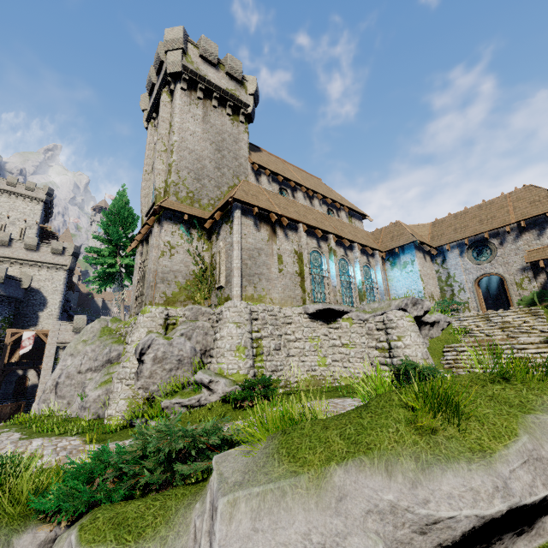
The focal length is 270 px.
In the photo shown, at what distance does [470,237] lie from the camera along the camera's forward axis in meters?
21.8

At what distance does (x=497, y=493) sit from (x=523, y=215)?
2323cm

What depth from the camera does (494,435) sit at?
3.38 metres

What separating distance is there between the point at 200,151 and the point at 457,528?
67.9 feet

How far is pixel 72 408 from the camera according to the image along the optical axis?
1325 cm

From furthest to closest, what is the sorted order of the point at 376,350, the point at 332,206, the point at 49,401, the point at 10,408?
the point at 332,206 → the point at 10,408 → the point at 49,401 → the point at 376,350

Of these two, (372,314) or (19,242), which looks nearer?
(372,314)

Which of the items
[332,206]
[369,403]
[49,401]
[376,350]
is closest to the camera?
[369,403]

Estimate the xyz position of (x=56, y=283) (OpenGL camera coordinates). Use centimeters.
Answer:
(-3245, -147, -4097)

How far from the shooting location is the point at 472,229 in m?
21.8

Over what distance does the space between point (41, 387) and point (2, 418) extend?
54.7 ft

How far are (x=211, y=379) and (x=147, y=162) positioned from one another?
18073 mm

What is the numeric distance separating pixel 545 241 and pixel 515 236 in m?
1.64

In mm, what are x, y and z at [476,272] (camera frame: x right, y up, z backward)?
(15601, 99, -21109)

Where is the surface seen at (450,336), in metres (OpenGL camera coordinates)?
(10.57, -3.76, -16.38)

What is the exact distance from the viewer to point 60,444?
27.5ft

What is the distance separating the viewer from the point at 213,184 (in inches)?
742

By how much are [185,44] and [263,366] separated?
73.8 feet

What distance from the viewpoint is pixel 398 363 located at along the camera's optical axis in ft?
41.9

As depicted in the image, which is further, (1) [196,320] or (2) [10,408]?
(2) [10,408]

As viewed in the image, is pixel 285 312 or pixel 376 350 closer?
pixel 376 350

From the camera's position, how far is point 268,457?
3.77 metres

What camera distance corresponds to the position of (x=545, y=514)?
11.4 ft
